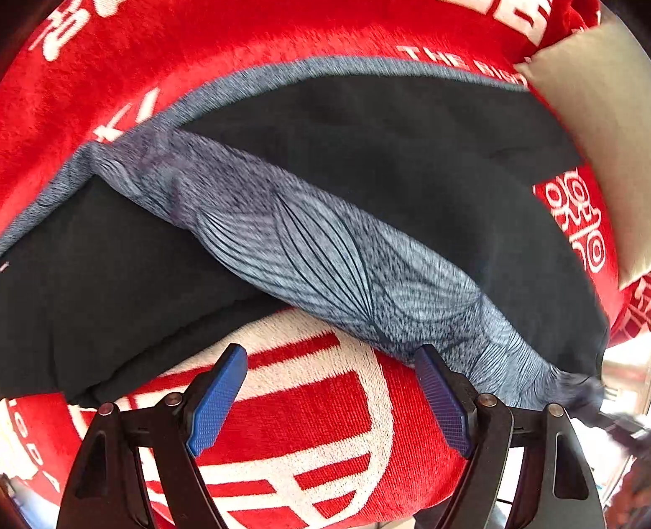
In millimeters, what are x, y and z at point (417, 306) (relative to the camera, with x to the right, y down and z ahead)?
(41, 18, 108)

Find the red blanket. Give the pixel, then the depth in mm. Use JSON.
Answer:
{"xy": [286, 415], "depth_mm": 116}

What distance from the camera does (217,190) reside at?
11.5cm

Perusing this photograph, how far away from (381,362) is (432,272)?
0.05 m

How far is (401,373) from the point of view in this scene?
0.391 ft

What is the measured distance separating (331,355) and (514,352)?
10.7 centimetres

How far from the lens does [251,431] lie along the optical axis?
112 mm

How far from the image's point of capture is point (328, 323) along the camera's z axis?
0.12 meters

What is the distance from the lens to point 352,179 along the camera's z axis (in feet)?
0.40

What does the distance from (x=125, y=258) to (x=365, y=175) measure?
0.460 feet

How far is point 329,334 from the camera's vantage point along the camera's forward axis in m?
0.12

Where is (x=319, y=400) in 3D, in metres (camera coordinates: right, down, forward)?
(-0.003, 0.069, 0.119)

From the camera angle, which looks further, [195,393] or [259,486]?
[259,486]

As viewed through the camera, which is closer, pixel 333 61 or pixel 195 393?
pixel 195 393

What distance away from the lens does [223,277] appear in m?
0.12

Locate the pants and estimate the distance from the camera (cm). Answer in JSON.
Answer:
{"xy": [370, 180], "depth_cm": 12.1}

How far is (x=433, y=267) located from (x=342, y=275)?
41mm

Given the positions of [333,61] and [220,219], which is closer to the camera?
[220,219]

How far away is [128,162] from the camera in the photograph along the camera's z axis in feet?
0.40
